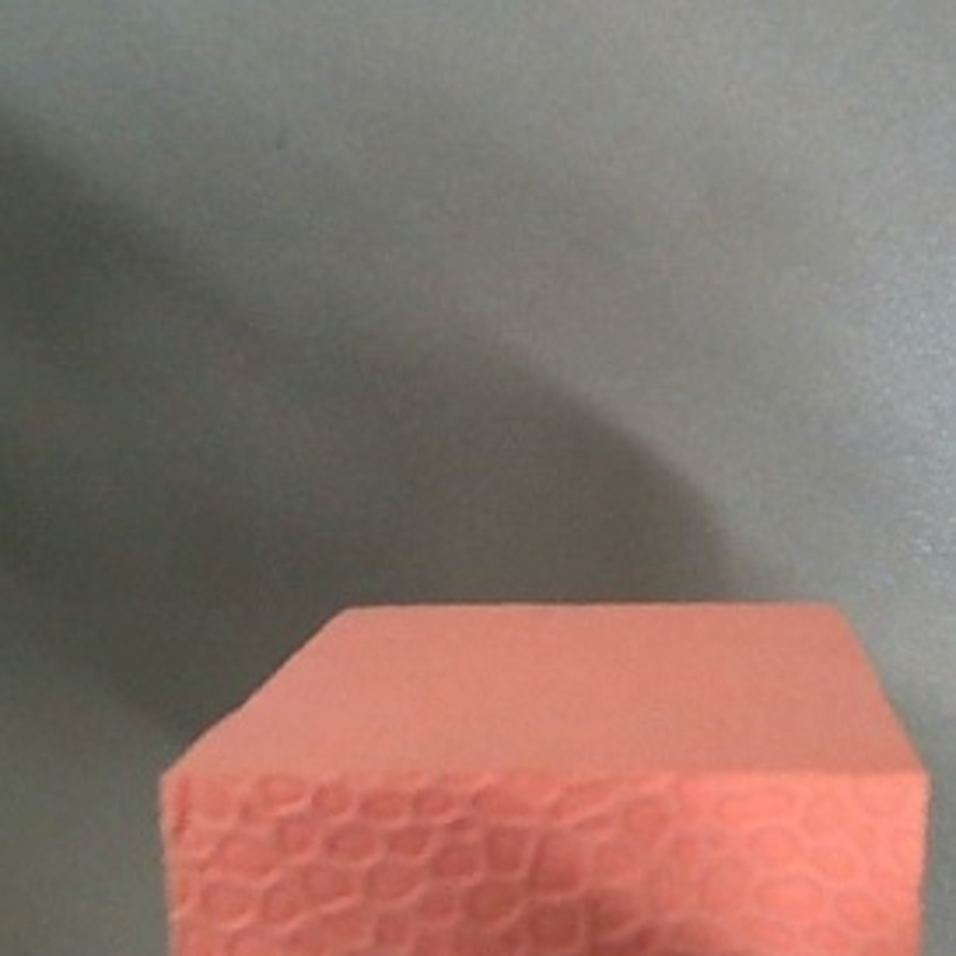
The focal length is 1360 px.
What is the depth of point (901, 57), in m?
0.200
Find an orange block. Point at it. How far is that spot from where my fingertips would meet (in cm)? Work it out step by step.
Where the fingertips would meet: pixel (588, 947), depth ≈ 16.4 cm
Orange block: pixel (548, 884), depth ≈ 10.3 cm
Ahead = object depth - fingertip depth = 10.3 - 16.4 = -6.1 cm
Right of the fingertips ≈ 0.1 cm
Down from the fingertips ≈ -2.7 cm
Straight-line distance = √(ahead² + right² + down²) = √((-6.1)² + 0.1² + (-2.7)²) = 6.7 cm
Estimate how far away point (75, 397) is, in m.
0.213
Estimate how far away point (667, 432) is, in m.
0.209
